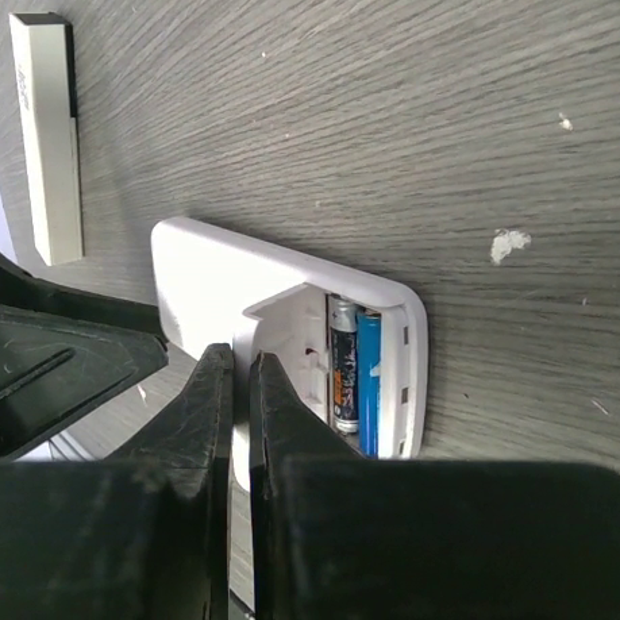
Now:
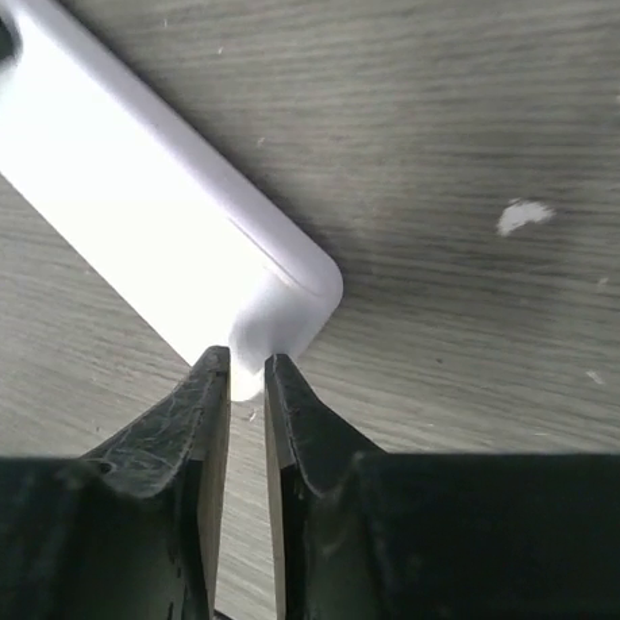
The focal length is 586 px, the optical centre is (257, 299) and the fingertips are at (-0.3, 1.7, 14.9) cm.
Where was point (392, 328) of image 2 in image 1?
[426, 364]
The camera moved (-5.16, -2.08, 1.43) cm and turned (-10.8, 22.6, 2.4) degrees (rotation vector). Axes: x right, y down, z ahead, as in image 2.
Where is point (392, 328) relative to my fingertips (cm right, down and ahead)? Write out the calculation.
Match in image 1: (426, 364)
Lens distortion: small
Without the rotation = (426, 364) rotated by (10.8, -22.6, -2.4) degrees = (190, 249)
Parallax in x = 190 - 392 = -202 px
Pixels from centre = 190 - 257 = -67 px
Depth = (focal length * move right - pixels from centre * move ahead) / parallax = (586 * (-5.16) - (-67) * 1.43) / (-202) = (-3023.76 - (-95.81)) / (-202) = -2927.95 / (-202) = 14.5 cm
Right of the camera = (x - centre x) * depth / focal length = (392 - 257) * 14.5 / 586 = 3.3 cm
Down from the camera = (y - centre y) * depth / focal length = (328 - 299) * 14.5 / 586 = 0.7 cm
Offset = (right, down, depth) - fingertips = (3.3, 0.7, 14.5) - (-0.3, 1.7, 14.9) = (3.6, -1.0, -0.4) cm
Is that point where the fingertips would close? maybe
